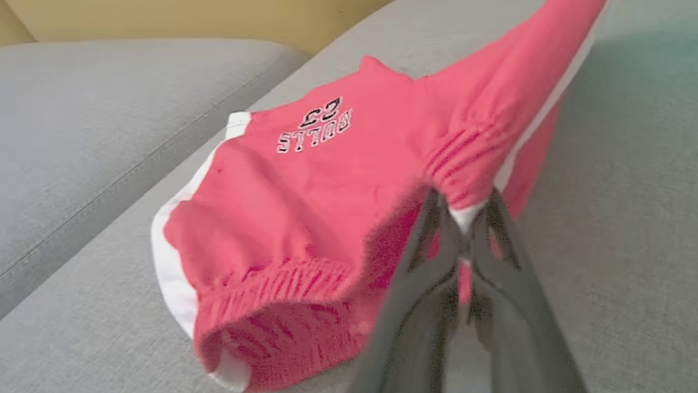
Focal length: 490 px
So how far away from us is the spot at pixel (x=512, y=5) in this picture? Looks like 45.1 centimetres.
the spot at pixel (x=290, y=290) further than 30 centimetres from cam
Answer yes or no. No.
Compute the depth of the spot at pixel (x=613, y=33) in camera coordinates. 35.0 centimetres or so.
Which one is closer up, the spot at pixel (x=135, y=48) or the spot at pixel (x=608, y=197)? The spot at pixel (x=608, y=197) sits closer.
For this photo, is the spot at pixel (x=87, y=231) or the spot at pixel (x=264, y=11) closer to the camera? The spot at pixel (x=87, y=231) is closest.
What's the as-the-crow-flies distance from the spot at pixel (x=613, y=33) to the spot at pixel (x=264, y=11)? 56.5 centimetres or so.
